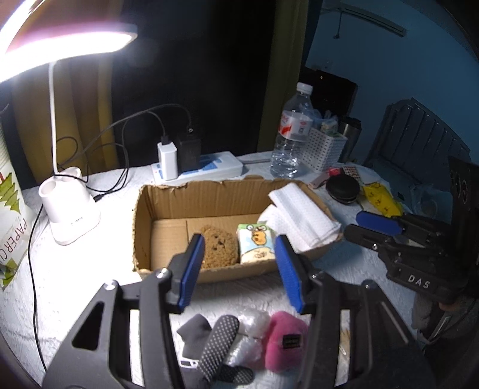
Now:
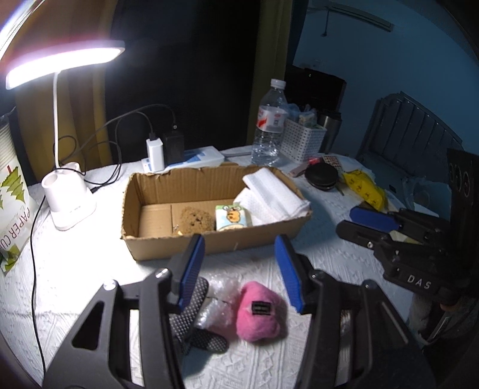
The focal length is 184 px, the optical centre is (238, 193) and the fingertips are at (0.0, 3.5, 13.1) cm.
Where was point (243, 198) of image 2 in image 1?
[269, 217]
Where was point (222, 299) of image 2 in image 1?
[253, 336]
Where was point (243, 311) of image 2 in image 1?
[273, 345]
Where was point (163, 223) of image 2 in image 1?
[178, 242]
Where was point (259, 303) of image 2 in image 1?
[290, 336]
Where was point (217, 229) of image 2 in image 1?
[242, 252]
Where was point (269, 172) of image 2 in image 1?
[298, 189]
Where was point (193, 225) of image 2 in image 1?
[216, 249]
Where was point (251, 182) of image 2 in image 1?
[278, 198]
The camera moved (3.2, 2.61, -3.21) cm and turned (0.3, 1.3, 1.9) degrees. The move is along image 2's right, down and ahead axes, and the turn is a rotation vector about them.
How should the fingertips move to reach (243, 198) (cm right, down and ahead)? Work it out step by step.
Same point in image 1: (269, 217)
Lens distortion: small
With the camera's turn undone = (269, 217) rotated by (-0.3, -1.3, -1.9) degrees = (266, 217)
Shift in x = 266 − 243 = 23 px
Pixels from centre = 266 − 238 = 28 px
Depth = (focal length × move right − pixels from centre × move ahead) / shift = (184 × 3.2 − 28 × (-3.21)) / 23 = (588.8 − (-89.88)) / 23 = 678.68 / 23 = 29.5 cm
Right of the camera = (x − centre x) × depth / focal length = (243 − 238) × 29.5 / 184 = 0.8 cm
Down from the camera = (y − centre y) × depth / focal length = (198 − 193) × 29.5 / 184 = 0.8 cm
From the fingertips = (right, down, depth) − fingertips = (0.8, 0.8, 29.5) − (0.0, 3.5, 13.1) = (0.8, -2.7, 16.4) cm
Between the fingers? no
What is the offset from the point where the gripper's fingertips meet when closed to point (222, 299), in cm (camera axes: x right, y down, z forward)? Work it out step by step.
Same point in image 1: (253, 336)
Lens distortion: too large to triangulate
Estimated depth ≈ 16.8 cm
Right of the camera ≈ -1.6 cm
Down from the camera ≈ 11.1 cm
From the fingertips = (right, down, depth) − fingertips = (-1.6, 11.1, 16.8) − (0.0, 3.5, 13.1) = (-1.6, 7.6, 3.7) cm
Between the fingers? no
